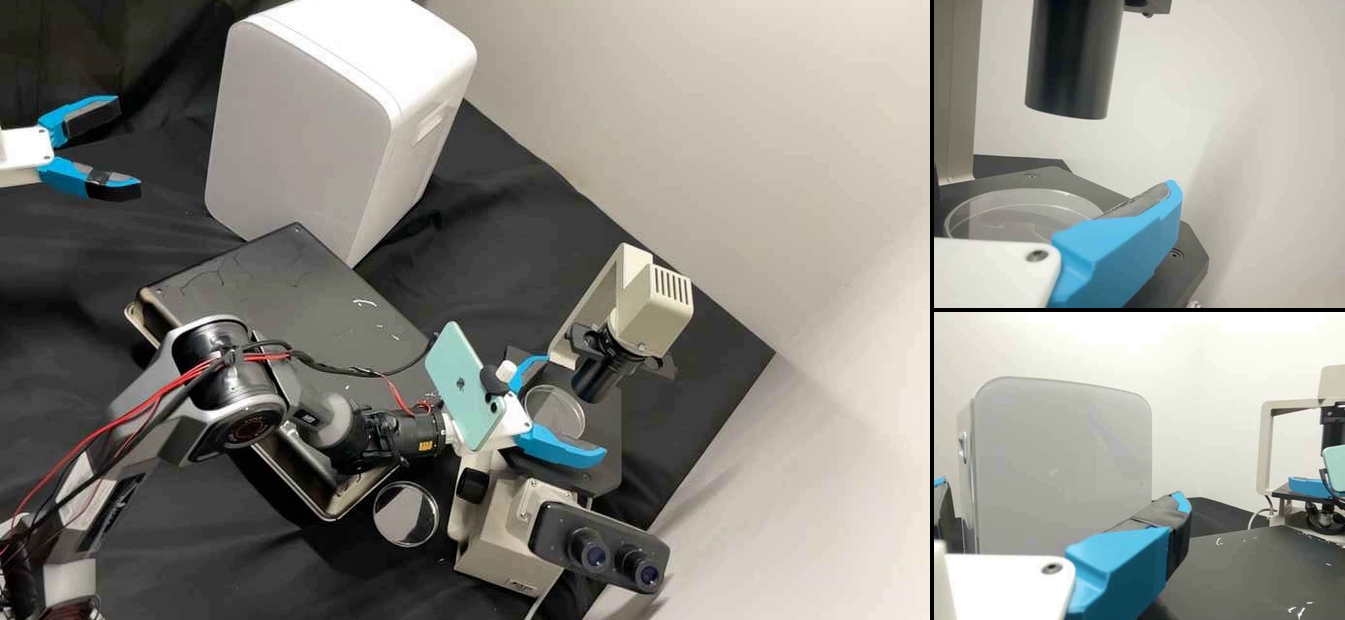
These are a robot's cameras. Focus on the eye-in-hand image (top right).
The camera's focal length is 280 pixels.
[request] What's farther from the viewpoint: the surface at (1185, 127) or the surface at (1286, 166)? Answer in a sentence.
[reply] Of the two, the surface at (1185, 127) and the surface at (1286, 166), the farther is the surface at (1185, 127).
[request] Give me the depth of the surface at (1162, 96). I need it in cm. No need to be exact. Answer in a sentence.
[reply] The surface at (1162, 96) lies at roughly 51 cm from the camera.
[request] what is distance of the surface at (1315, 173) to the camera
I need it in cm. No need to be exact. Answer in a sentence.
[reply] The camera is separated from the surface at (1315, 173) by 38 cm.
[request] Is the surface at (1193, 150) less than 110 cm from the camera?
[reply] Yes.
